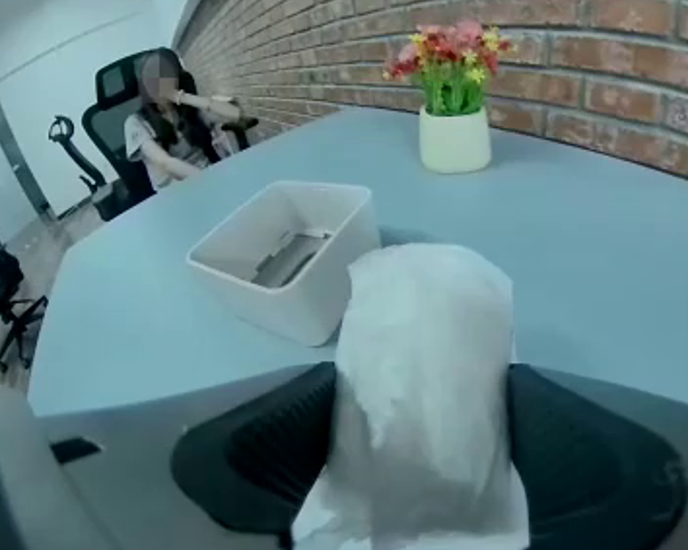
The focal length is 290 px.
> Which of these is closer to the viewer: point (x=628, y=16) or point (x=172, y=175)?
point (x=628, y=16)
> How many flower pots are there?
There is one flower pot.
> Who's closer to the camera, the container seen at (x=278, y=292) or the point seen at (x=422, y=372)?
the point seen at (x=422, y=372)
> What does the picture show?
A gripper holds a crumpled white item over a table with an open white bin and a pot of flowers, while a person sits in the background.
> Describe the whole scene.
A dark two-fingered gripper holds a soft white item at the edge of a blue-grey table. An open white bin and a pale pot of red and yellow flowers stand on the table, beside a brick wall. A person sits in a black office chair at the far left.
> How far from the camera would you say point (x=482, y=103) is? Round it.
0.30 metres
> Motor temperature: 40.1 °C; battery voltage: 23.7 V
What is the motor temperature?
40.1 °C
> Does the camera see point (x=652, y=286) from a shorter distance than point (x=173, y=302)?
yes
